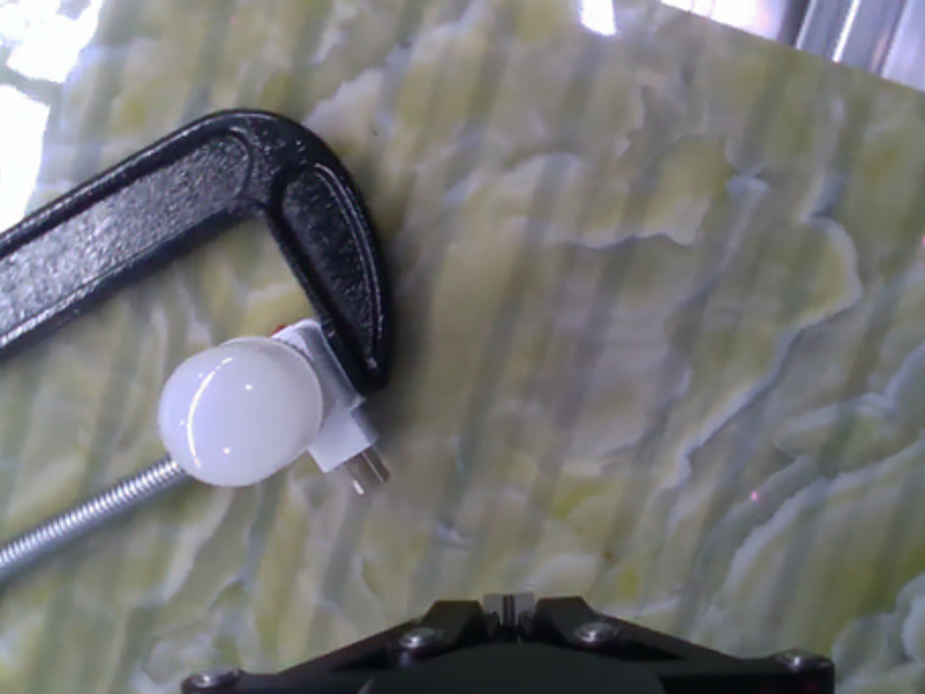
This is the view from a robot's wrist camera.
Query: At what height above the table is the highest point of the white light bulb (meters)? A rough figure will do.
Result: 0.11
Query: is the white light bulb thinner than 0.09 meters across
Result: yes
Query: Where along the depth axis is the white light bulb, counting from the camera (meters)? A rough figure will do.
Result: 0.31
